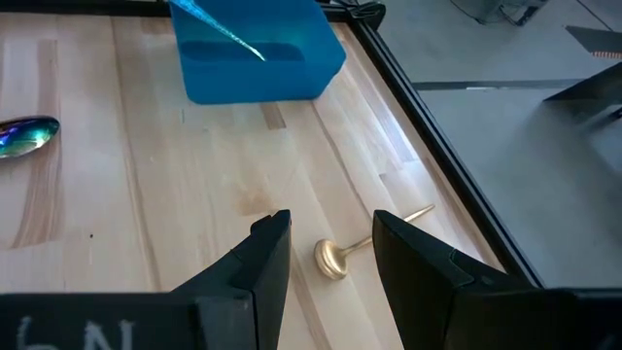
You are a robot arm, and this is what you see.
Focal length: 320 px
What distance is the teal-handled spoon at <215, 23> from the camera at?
36.7 cm

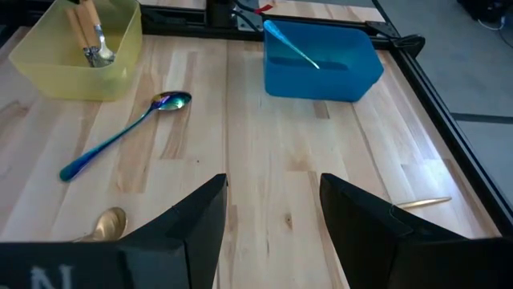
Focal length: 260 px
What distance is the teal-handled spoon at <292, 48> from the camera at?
44.9 cm

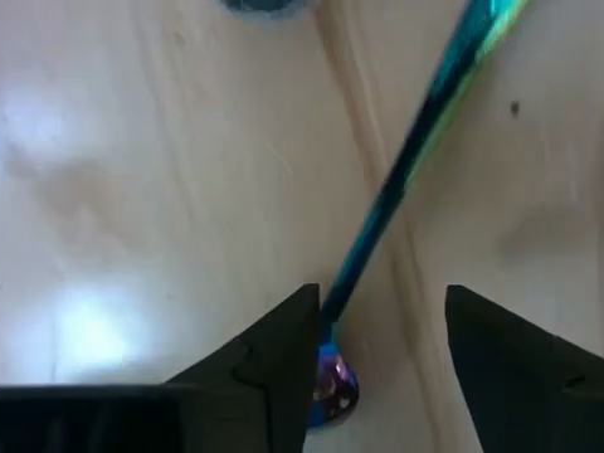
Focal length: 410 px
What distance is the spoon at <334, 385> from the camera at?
13.0 cm

